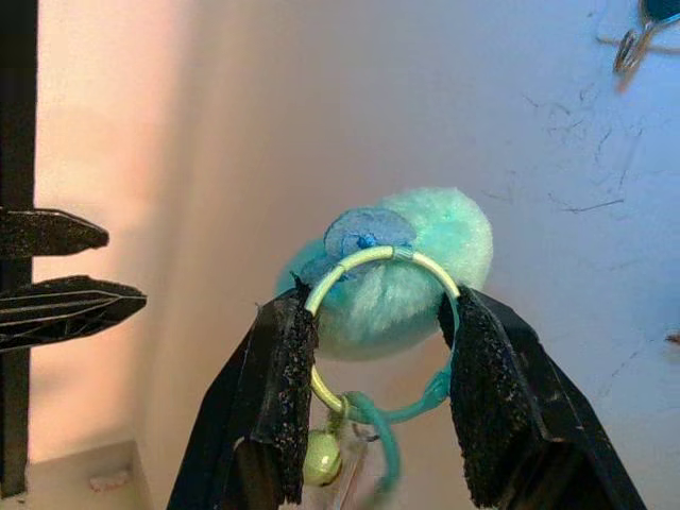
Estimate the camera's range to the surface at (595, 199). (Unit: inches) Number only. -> 6.7
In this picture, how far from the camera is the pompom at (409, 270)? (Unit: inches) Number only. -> 4.2
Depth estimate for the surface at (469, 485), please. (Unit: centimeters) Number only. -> 8.5
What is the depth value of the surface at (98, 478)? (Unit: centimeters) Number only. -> 90.4
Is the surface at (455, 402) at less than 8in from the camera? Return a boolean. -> true
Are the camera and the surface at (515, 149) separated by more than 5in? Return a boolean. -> true
